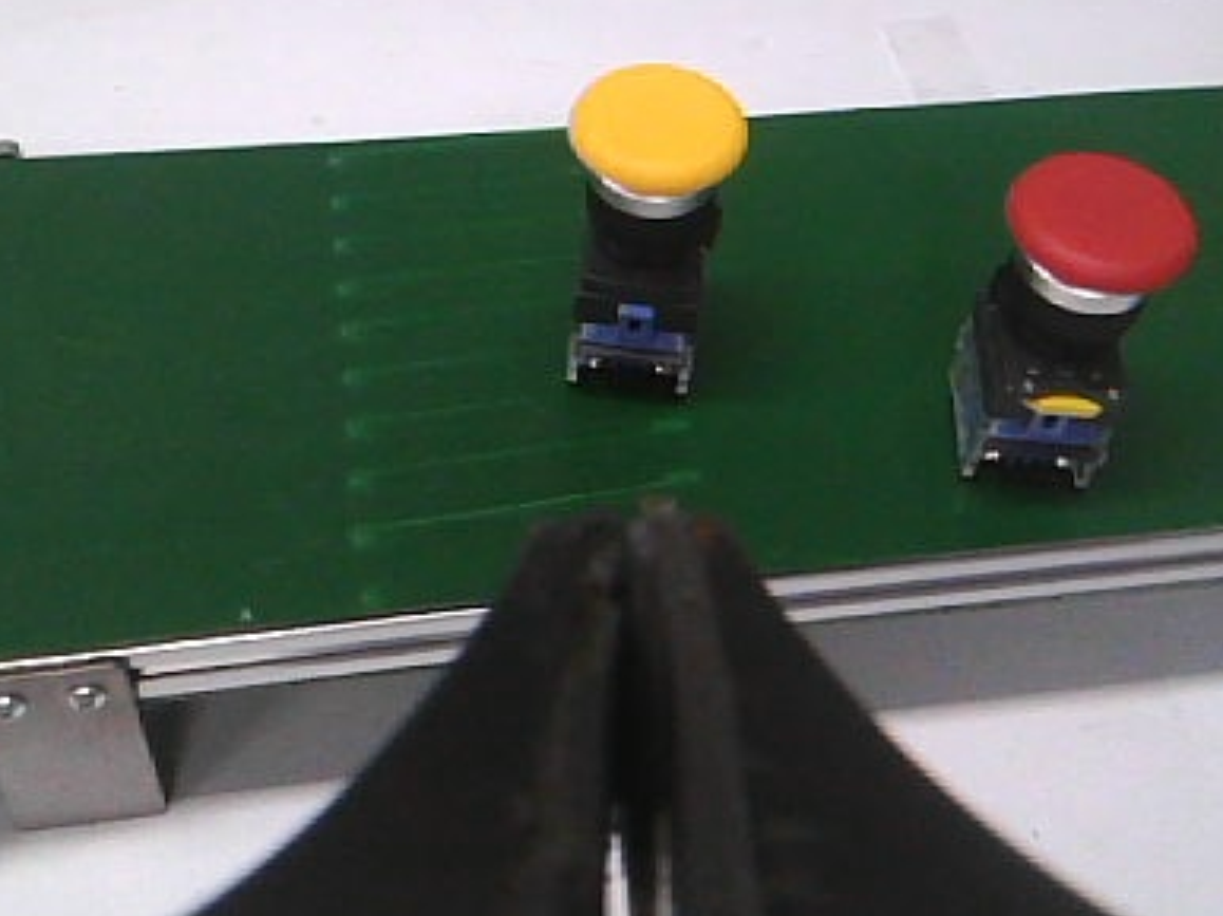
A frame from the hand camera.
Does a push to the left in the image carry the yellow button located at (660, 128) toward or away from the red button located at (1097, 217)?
Away from.
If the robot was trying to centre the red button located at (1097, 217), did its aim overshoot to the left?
Yes.
